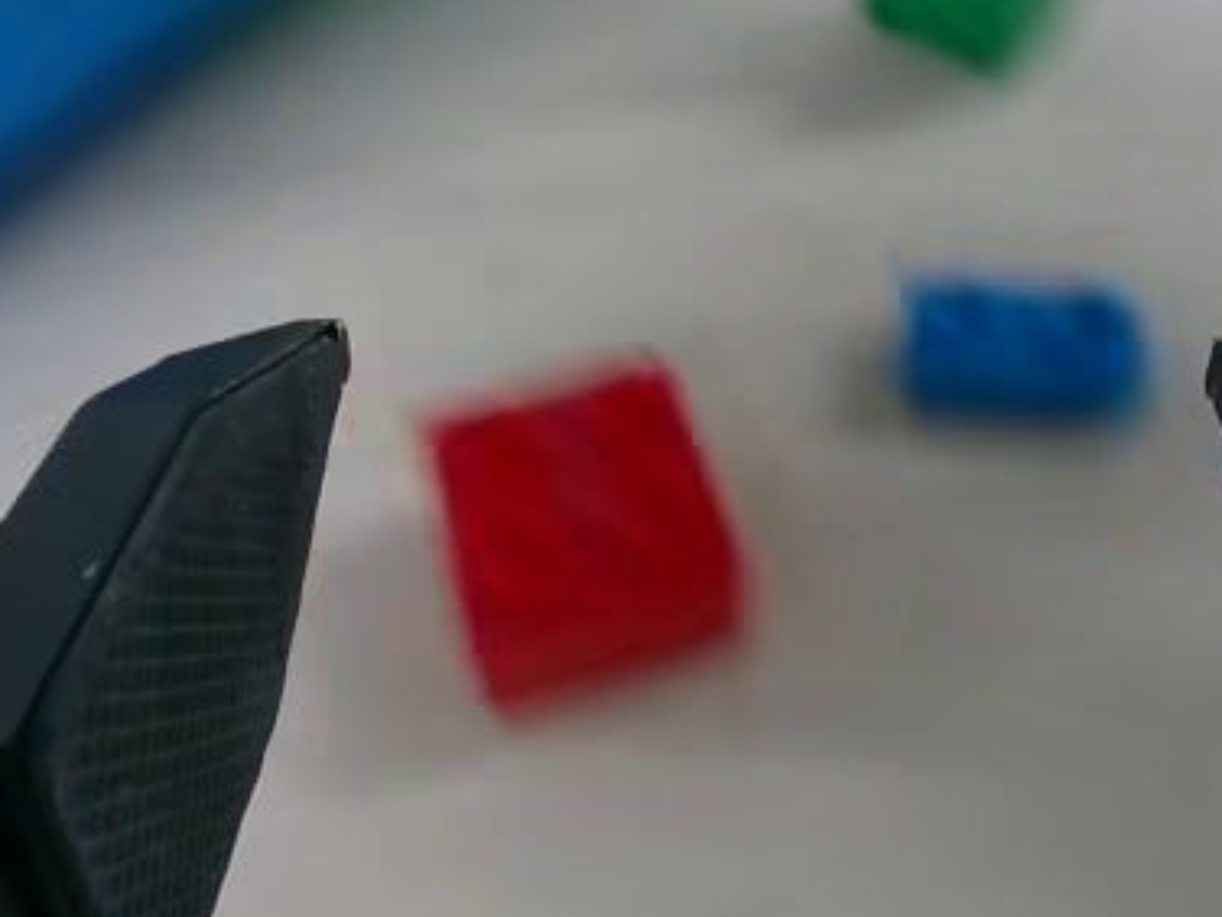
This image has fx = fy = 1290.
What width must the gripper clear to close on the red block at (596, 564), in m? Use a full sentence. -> The red block at (596, 564) is roughly 0.031 meters across.
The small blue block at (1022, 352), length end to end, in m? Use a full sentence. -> Physically, the small blue block at (1022, 352) is about 0.031 meters in length.
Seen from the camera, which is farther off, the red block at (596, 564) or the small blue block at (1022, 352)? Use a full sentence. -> Between the red block at (596, 564) and the small blue block at (1022, 352), the more distant from the lens is the small blue block.
